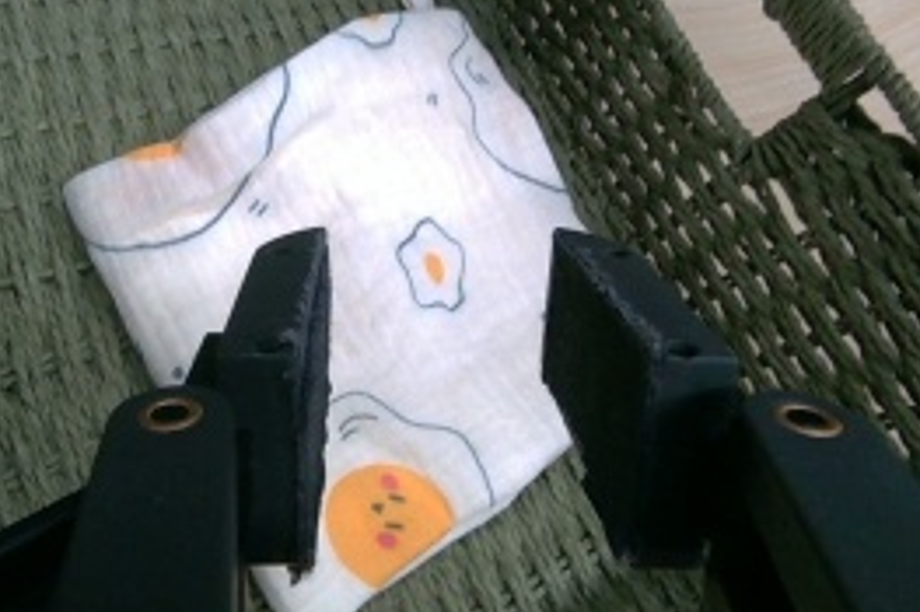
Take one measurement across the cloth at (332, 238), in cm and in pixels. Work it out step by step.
Real size: about 14.0 cm
Endpoints: (248, 88), (489, 514)
Size in pixels = sqrt((489 - 248)^2 + (514 - 88)^2) = 489 px
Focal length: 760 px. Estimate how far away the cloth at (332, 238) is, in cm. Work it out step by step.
Depth = focal length * real size / size in pixels = 760 * 14.0 / 489 = 21.8 cm
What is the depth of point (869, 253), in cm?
20.6
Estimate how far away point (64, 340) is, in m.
0.208
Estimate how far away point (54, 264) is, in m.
0.217
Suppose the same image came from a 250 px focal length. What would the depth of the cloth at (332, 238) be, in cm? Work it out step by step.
Depth = focal length * real size / size in pixels = 250 * 14.0 / 489 = 7.2 cm
